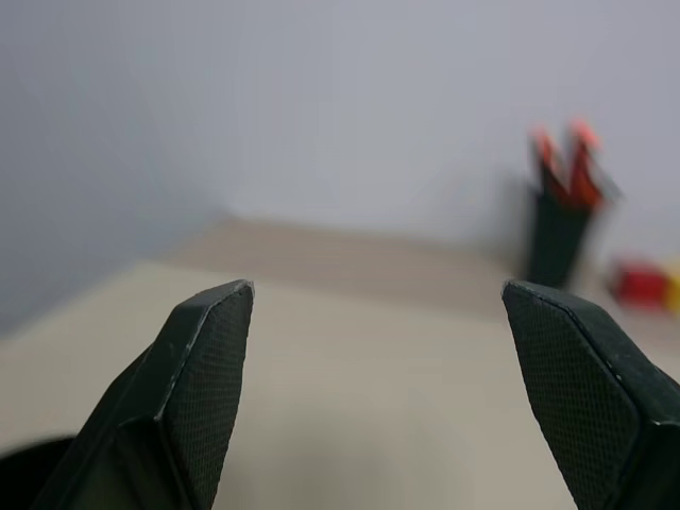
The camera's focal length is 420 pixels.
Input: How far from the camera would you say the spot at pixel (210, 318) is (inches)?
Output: 3.0 in
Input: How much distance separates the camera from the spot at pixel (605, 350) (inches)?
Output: 2.6 in
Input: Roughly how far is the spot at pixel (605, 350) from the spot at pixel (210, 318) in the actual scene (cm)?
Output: 6.6 cm
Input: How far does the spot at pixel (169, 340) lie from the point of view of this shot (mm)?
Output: 68 mm
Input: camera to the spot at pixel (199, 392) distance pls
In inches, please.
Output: 2.6 in
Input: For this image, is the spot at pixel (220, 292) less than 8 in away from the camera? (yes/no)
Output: Yes
